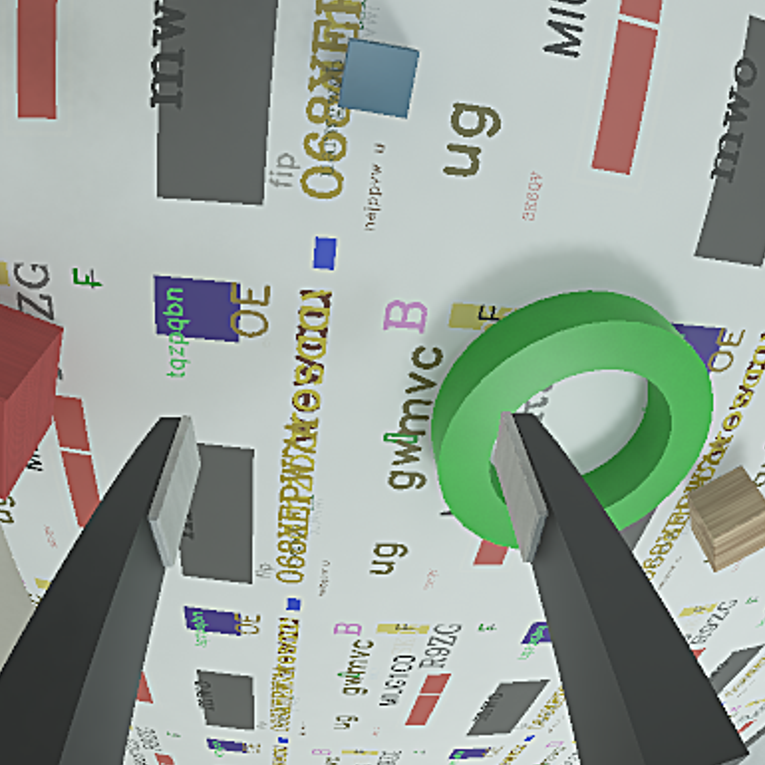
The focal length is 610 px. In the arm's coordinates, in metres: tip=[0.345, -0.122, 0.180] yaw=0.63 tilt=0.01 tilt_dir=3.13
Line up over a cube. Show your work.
Cube: at (378, 78)
Where the gripper would land: (346, 271)
Error right in the picture ≈ 0.009 m
Error up in the picture ≈ 0.069 m
Picture right, in the arm's axes = (cos(yaw), sin(yaw)) = (cos(0.63), sin(0.63)) = (0.808, 0.589)
Picture up, in the arm's axes = (-sin(yaw), cos(yaw)) = (-0.589, 0.808)
Move = error right × picture right + error up × picture up = 0.009 × (0.808, 0.589) + 0.069 × (-0.589, 0.808) = (-0.033, 0.061) m
Target = tip + move = (0.345, -0.122) + (-0.033, 0.061) = (0.312, -0.061) m
Length of the move = √((-0.033)² + 0.061²) = 0.069 m
Lined up before moving (within 0.02 m)? 0.069 ≥ 0.02, so no
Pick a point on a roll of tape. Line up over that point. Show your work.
Roll of tape: at (549, 356)
Where the gripper would land: (346, 271)
Error right in the picture ≈ 0.069 m
Error up in the picture ≈ -0.021 m
Picture right, in the arm's axes = (cos(yaw), sin(yaw)) = (cos(0.63), sin(0.63)) = (0.808, 0.589)
Picture up, in the arm's axes = (-sin(yaw), cos(yaw)) = (-0.589, 0.808)
Move = error right × picture right + error up × picture up = 0.069 × (0.808, 0.589) + (-0.021) × (-0.589, 0.808) = (0.068, 0.024) m
Target = tip + move = (0.345, -0.122) + (0.068, 0.024) = (0.413, -0.098) m
Length of the move = √(0.068² + 0.024²) = 0.072 m
Lined up before moving (within 0.02 m)? 0.072 ≥ 0.02, so no
